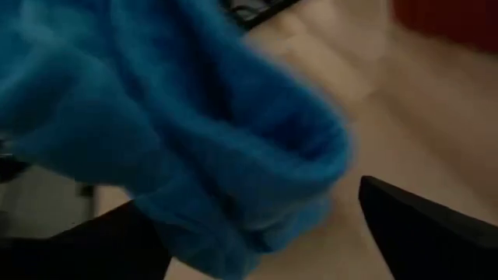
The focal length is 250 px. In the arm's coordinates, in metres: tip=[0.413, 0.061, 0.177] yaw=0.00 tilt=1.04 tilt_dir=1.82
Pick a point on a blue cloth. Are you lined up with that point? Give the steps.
Blue cloth: at (194, 132)
Where the gripper would land if lowered vertically: (274, 184)
Offset right in the image ≈ -0.003 m
Offset up in the image ≈ -0.011 m, after correcting for the viewing angle (in raw pixels, the point is above the landing spot)
Image right, in the arm's axes = (cos(yaw), sin(yaw)) = (cos(0.00), sin(0.00)) = (1.000, 0.000)
Image up, in the arm's axes = (-sin(yaw), cos(yaw)) = (0.000, 1.000)
Move = offset right × image right + offset up × image up = -0.003 × (1.000, 0.000) + (-0.011) × (0.000, 1.000) = (-0.003, -0.011) m
New position = tip + move = (0.413, 0.061) + (-0.003, -0.011) = (0.410, 0.050) m
Distance to move = √((-0.003)² + (-0.011)²) = 0.011 m
Lined up (within 0.02 m)? 0.011 < 0.02, so yes
